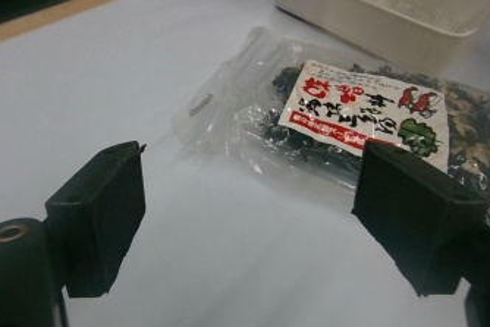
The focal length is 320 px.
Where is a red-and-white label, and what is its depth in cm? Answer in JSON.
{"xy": [361, 110], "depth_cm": 25.0}
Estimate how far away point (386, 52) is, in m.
0.319
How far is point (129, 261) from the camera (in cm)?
19.3
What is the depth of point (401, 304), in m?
0.186
